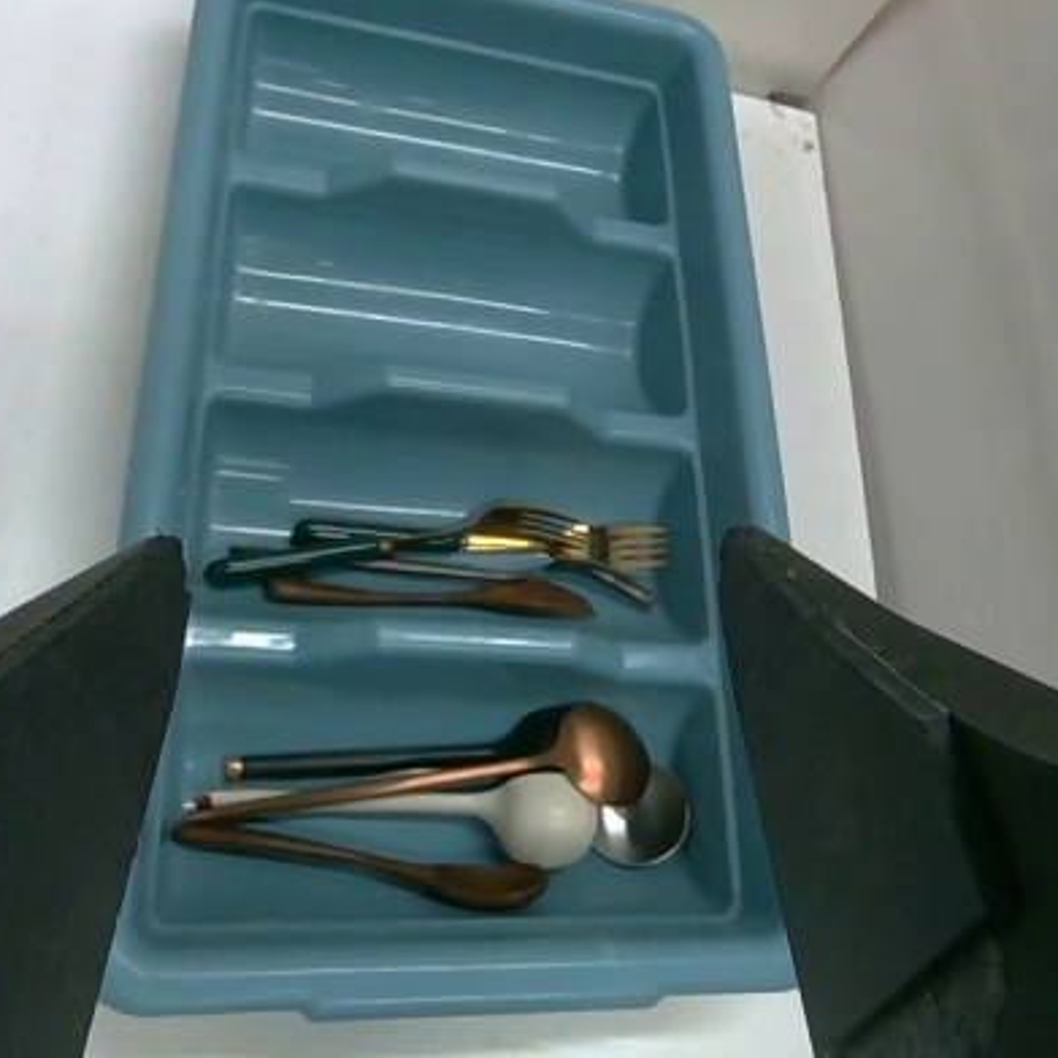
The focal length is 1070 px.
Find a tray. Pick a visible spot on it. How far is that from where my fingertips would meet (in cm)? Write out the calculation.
Where the fingertips would meet: pixel (452, 555), depth ≈ 14.9 cm
Tray: pixel (458, 271), depth ≈ 58.5 cm
Forward = object depth - fingertip depth = 58.5 - 14.9 = 43.6 cm
Right of the fingertips ≈ -1.2 cm
Down from the fingertips ≈ -9.8 cm
Total distance = √(forward² + right² + down²) = √(43.6² + (-1.2)² + (-9.8)²) = 44.7 cm
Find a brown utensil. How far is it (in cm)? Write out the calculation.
Pixel: (493, 888)
Opposite edges: (188, 846), (542, 893)
Apparent size = √((542 - 188)² + (893 - 846)²) = 357 px
True size ≈ 15.1 cm
Distance from the camera = focal length · true size / apparent size = 1070 · 15.1 / 357 = 45.3 cm
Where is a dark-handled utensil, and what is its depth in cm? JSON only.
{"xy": [523, 596], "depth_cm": 53.1}
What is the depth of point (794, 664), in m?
0.112
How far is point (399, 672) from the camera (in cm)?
46.2
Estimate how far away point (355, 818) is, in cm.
47.5
